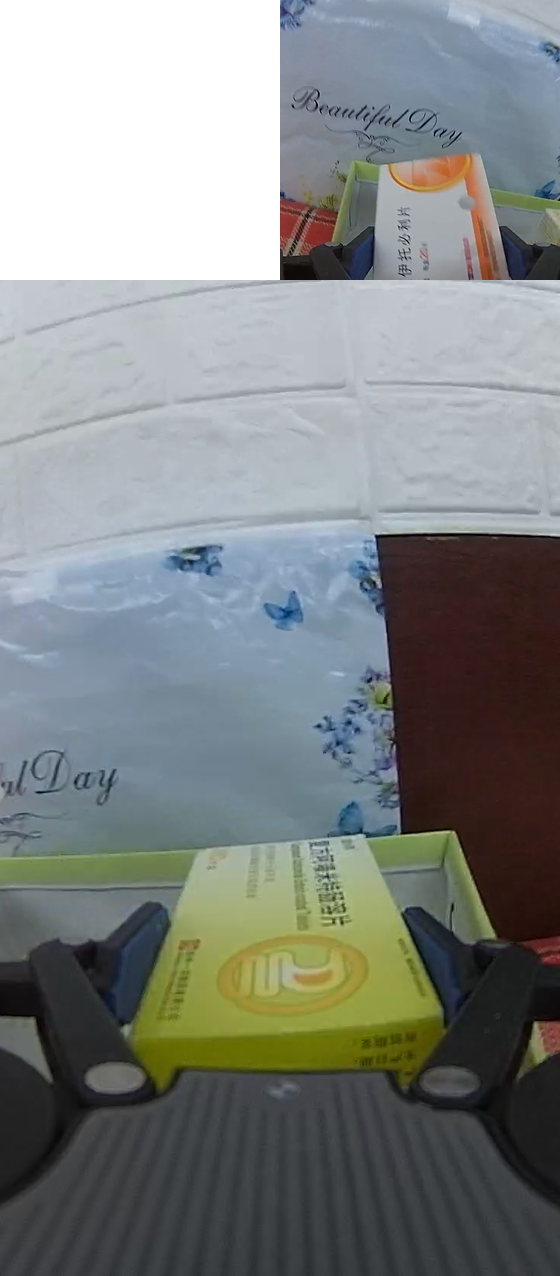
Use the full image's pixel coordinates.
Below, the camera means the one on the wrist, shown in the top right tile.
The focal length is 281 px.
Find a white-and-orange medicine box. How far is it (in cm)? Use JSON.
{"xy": [438, 229], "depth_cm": 13.2}
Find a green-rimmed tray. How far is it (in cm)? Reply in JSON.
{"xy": [352, 195], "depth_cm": 23.5}
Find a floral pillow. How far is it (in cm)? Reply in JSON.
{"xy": [386, 78], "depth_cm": 24.3}
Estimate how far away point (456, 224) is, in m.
0.135
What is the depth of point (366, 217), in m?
0.284
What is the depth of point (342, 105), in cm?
25.3
